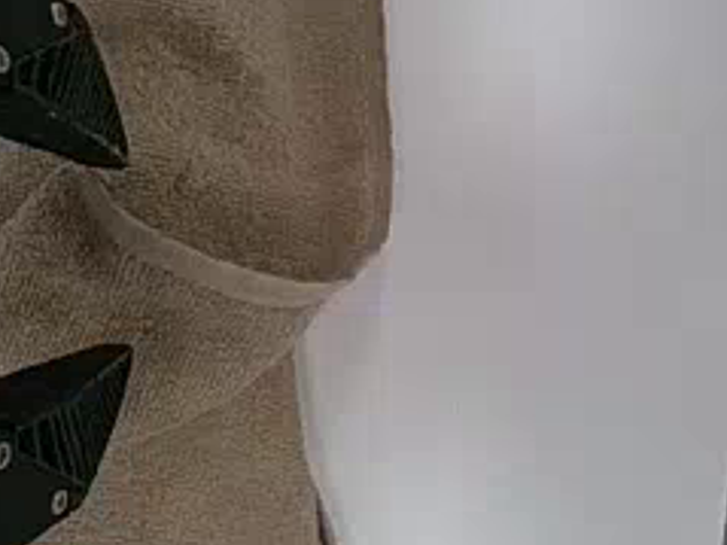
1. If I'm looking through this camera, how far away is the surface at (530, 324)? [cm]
31.7
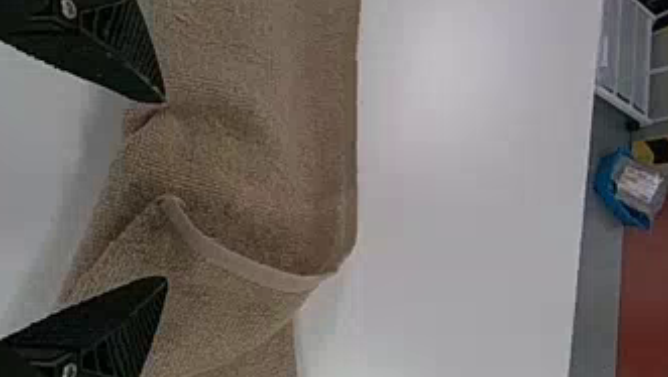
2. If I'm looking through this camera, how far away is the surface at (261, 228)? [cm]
24.8
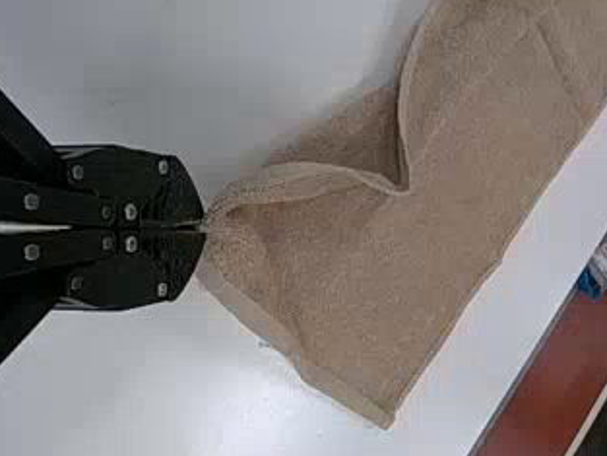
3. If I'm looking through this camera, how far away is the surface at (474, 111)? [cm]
36.2
